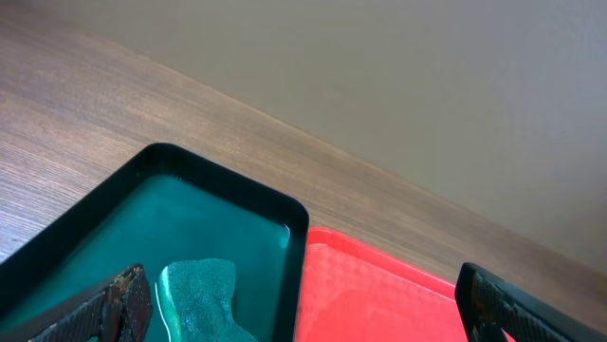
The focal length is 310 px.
1. Is the sponge at (196, 283) still farther away than 20 cm along the line the tool tip is pointing? Reply YES or NO.
NO.
2. How far is the glossy dark green tray at (175, 209) from the end effector fingertips? Tell me briefly.
The glossy dark green tray at (175, 209) is 25.4 cm away.
3. Side offset from my fingertips to the sponge at (196, 283)? Tell me briefly.
It comes to 8.0 cm to the left.
4. by how far is the sponge at (196, 283) above or below the gripper axis in the wrist cam image
Tell me briefly.
The sponge at (196, 283) is 10.5 cm down.
